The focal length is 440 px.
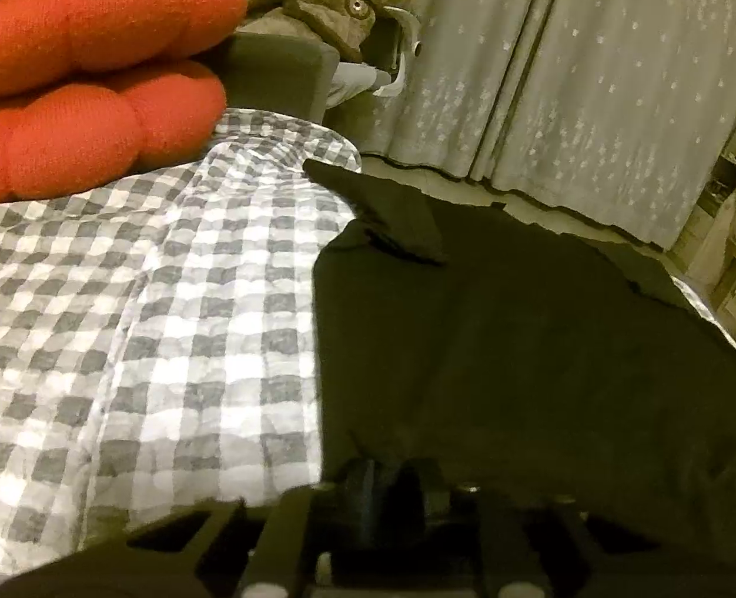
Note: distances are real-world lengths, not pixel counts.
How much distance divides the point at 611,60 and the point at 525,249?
1692 millimetres

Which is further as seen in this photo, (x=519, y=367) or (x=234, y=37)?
(x=234, y=37)

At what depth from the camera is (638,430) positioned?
20.7 cm

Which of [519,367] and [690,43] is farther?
[690,43]

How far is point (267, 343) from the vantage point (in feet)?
0.663

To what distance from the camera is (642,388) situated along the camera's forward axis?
24.0 centimetres

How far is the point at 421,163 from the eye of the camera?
5.905 ft

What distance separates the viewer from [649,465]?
0.186m

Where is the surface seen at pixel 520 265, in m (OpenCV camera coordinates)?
(0.121, -0.029, 0.340)

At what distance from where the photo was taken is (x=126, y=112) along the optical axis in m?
0.317

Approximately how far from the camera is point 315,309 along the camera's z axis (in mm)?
226

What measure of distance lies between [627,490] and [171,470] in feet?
0.657

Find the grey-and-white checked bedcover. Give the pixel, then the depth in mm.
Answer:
[104, 332], 202 mm

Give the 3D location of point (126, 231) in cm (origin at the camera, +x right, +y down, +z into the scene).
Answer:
(-16.6, -5.2, 27.1)

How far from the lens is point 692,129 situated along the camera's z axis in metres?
1.540

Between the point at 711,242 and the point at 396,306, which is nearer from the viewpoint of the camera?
the point at 396,306

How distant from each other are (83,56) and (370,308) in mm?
326

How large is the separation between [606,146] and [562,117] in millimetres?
246

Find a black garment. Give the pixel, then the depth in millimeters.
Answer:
[515, 326], 261 millimeters
